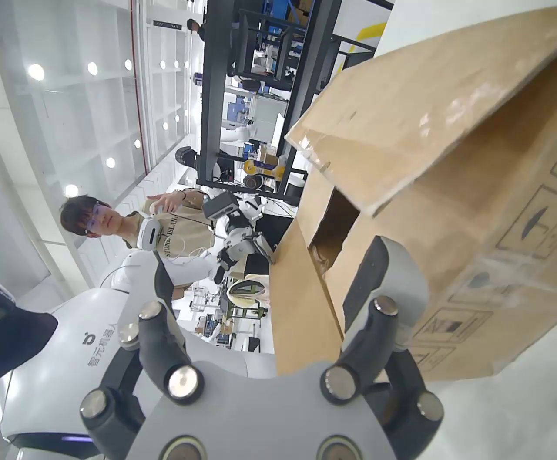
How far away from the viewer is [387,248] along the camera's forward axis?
8.7 centimetres

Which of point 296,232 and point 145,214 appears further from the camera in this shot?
point 145,214

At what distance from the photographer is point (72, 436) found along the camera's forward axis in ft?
0.86

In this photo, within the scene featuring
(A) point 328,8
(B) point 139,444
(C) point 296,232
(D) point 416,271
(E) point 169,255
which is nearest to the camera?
(B) point 139,444

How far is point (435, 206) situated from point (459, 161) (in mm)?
28

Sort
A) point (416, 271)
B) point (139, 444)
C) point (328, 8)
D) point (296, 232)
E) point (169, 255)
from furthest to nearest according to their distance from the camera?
1. point (169, 255)
2. point (328, 8)
3. point (296, 232)
4. point (416, 271)
5. point (139, 444)

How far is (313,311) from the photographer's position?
23.8 cm

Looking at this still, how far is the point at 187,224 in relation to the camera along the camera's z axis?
0.96 meters

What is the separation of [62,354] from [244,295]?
1.37 m

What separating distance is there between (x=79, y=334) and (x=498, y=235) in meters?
0.53

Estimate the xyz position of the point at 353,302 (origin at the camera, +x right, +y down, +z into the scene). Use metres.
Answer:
(0.032, 0.030, 0.085)

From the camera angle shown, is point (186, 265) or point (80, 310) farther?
point (186, 265)

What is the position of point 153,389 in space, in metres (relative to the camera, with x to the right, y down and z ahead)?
(-0.216, 0.282, 0.356)

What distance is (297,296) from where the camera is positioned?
27.9 centimetres

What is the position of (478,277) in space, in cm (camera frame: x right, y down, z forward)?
(11.0, 2.6, 10.7)

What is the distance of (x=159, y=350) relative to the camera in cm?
6.4

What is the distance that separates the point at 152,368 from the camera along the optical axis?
61 mm

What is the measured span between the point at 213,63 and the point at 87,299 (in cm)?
74.5

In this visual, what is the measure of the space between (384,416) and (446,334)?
10.8 cm

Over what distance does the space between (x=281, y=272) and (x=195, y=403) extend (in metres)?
0.31

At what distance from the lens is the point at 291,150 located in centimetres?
77.2

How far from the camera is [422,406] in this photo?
61 millimetres

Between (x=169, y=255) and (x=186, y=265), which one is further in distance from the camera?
(x=169, y=255)
